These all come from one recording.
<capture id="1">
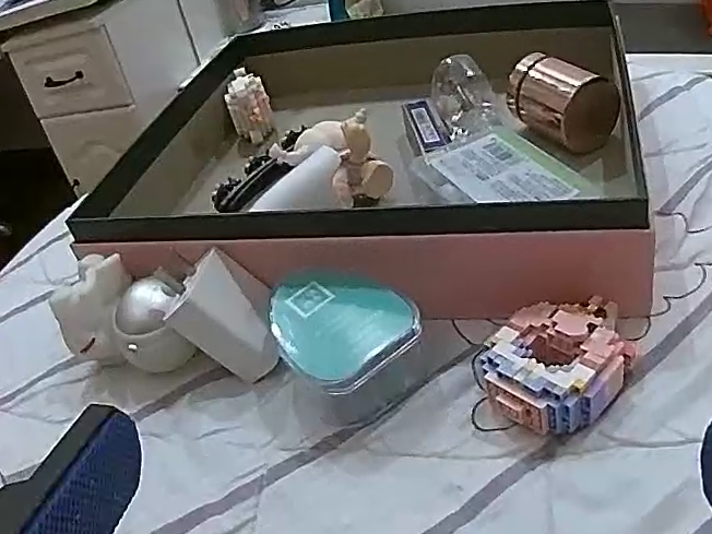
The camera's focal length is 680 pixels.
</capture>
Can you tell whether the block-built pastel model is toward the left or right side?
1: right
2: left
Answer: 1: right
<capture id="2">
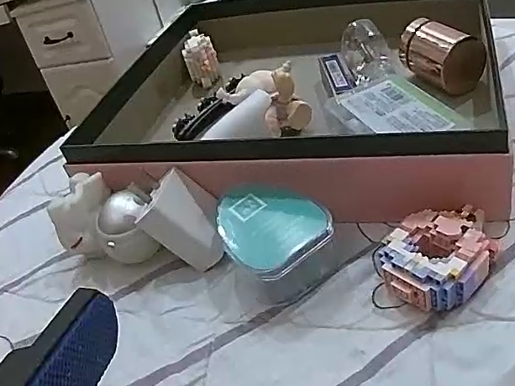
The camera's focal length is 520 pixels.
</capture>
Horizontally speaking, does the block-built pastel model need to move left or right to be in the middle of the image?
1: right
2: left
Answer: 2: left
